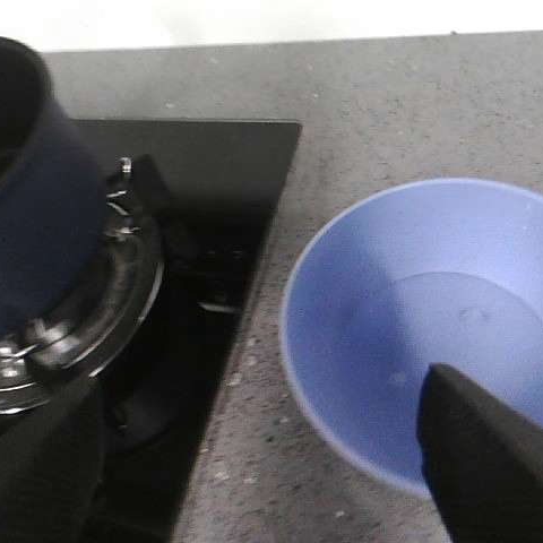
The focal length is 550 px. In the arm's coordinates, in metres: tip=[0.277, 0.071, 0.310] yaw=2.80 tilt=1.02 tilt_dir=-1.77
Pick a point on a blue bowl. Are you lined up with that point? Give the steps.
Blue bowl: pixel (477, 276)
Where the gripper would land if lowered straight down: below the image
Gap right in the image: about 0.081 m
Gap up in the image: about 0.124 m
Image right, in the arm's axes = (cos(yaw), sin(yaw)) = (cos(2.80), sin(2.80)) = (-0.942, 0.335)
Image up, in the arm's axes = (-sin(yaw), cos(yaw)) = (-0.335, -0.942)
Move = gap right * image right + gap up * image up = 0.081 * (-0.942, 0.335) + 0.124 * (-0.335, -0.942) = (-0.118, -0.090) m
Goal = tip + move = (0.277, 0.071) + (-0.118, -0.090) = (0.159, -0.019) m
Length of the move = sqrt((-0.118)^2 + (-0.090)^2) = 0.148 m
Lined up (within 0.02 m)? 0.148 >= 0.02, so no
